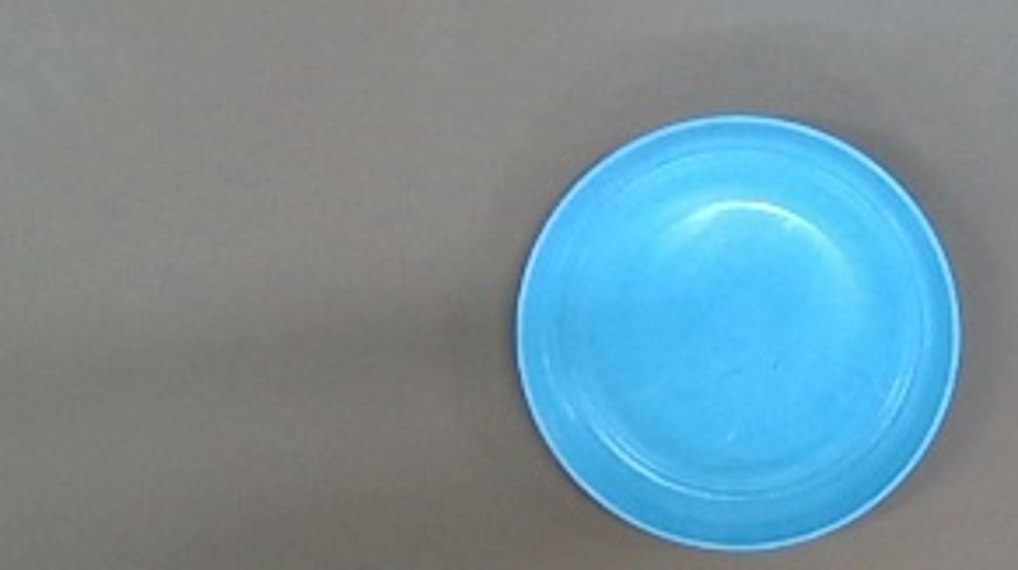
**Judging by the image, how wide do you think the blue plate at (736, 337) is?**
Around 19.8cm.

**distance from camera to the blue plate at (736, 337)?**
Around 62.4cm.

